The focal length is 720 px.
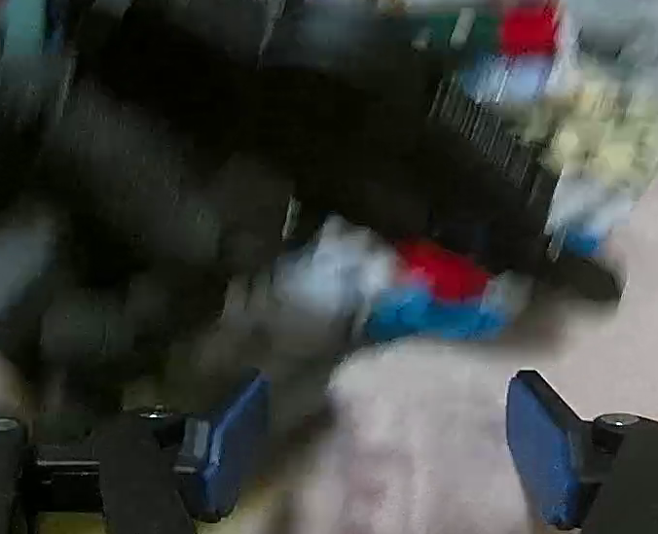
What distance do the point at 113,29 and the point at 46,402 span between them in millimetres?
88

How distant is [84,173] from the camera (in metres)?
0.156

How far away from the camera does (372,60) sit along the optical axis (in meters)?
0.155

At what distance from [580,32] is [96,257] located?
87.1 centimetres

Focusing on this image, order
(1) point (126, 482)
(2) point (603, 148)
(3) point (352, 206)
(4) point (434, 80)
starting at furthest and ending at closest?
(2) point (603, 148), (3) point (352, 206), (4) point (434, 80), (1) point (126, 482)

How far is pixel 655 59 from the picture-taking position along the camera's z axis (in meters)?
0.886

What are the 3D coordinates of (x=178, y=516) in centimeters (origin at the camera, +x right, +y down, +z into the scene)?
(-1.6, 2.7, 7.3)

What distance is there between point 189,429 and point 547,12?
1.777 ft

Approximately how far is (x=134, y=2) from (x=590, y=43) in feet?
2.848

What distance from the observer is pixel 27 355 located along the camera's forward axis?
16.1 cm

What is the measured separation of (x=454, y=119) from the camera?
164mm

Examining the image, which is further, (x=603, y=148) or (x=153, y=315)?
(x=603, y=148)

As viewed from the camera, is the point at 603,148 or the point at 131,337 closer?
the point at 131,337

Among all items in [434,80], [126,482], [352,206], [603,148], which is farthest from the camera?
[603,148]

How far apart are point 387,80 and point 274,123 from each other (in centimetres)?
3.1

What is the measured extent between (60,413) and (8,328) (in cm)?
2.4

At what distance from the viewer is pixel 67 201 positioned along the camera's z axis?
160mm

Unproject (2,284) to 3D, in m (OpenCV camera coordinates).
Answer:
(-0.077, 0.005, 0.159)

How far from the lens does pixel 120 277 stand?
170mm

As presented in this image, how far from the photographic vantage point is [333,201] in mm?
196

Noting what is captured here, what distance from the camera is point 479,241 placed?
0.191m

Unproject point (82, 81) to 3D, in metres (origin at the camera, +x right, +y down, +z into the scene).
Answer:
(-0.059, -0.043, 0.160)

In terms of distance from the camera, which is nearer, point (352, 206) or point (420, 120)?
point (420, 120)
